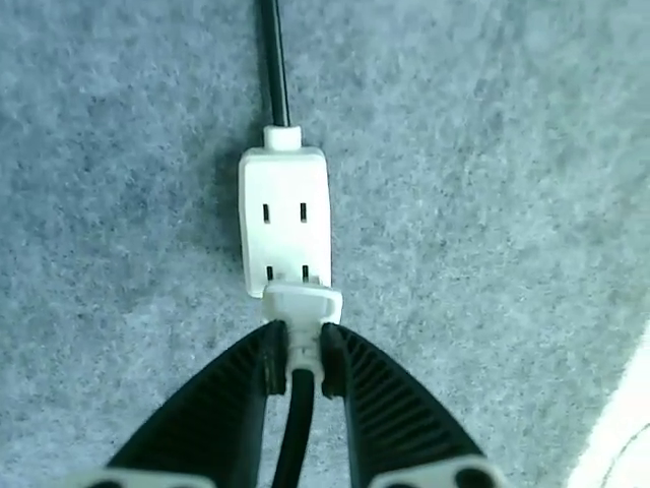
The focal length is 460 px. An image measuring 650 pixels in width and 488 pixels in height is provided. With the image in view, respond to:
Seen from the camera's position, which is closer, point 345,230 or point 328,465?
point 345,230

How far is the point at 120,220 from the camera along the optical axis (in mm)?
161

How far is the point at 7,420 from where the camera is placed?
0.617ft

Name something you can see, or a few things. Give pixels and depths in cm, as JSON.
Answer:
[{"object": "white two-prong plug", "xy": [302, 306], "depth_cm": 13.4}]

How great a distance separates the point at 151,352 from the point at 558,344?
0.170 metres

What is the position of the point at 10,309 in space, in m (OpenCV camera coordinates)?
(-0.121, 0.024, 0.170)

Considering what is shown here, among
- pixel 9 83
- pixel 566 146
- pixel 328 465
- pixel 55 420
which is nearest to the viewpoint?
pixel 9 83

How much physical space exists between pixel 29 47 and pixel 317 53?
0.087 meters

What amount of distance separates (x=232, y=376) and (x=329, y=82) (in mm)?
97

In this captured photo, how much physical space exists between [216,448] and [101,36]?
125 millimetres

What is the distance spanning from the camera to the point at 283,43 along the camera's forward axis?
5.65 inches

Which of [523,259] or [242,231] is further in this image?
[523,259]

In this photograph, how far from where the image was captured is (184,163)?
0.155 metres

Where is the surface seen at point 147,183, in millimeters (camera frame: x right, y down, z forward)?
(-65, -21, 157)

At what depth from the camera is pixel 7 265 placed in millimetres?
163

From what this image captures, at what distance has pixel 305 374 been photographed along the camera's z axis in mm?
120

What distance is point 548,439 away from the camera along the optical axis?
0.221 metres

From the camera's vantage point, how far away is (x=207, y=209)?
0.162 m
